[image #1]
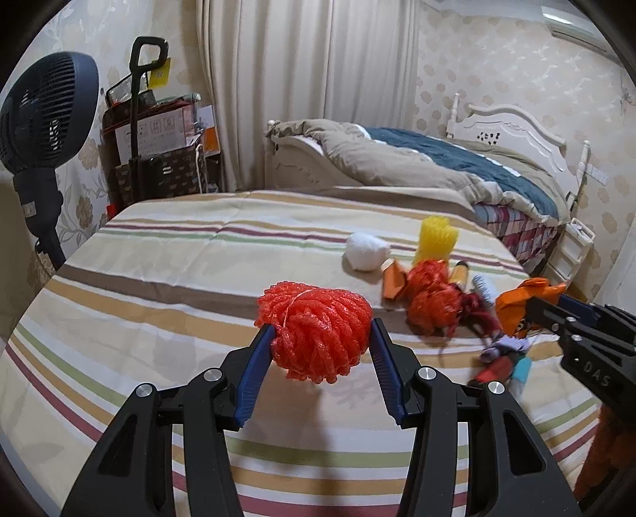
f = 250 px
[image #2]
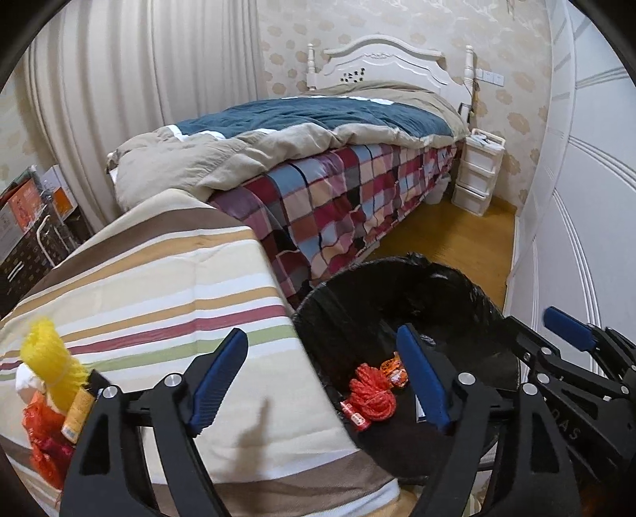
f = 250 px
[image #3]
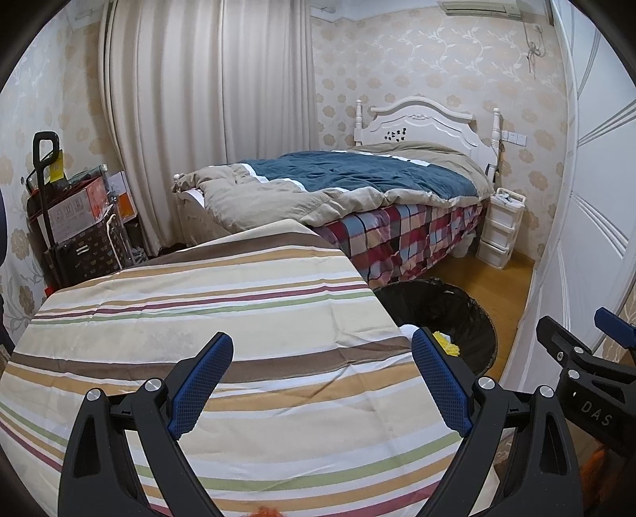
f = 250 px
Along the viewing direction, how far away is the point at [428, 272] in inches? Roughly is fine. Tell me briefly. 60 inches or so.
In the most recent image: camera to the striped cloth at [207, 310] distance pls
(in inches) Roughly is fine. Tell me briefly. Around 13 inches.
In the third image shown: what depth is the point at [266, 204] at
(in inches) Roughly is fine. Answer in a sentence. It's roughly 24 inches from the lens.
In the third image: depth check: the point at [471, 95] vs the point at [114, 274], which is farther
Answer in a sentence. My answer is the point at [471, 95].
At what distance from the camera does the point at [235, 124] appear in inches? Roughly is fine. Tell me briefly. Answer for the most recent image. Estimated at 70 inches.
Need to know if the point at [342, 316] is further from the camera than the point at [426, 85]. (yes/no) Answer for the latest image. No
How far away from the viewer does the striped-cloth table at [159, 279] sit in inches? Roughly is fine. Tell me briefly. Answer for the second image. About 8 inches from the camera.
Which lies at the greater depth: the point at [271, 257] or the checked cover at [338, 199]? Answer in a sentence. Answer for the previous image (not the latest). My answer is the checked cover at [338, 199].
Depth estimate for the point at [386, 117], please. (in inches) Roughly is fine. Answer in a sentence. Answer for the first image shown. It's roughly 80 inches from the lens.
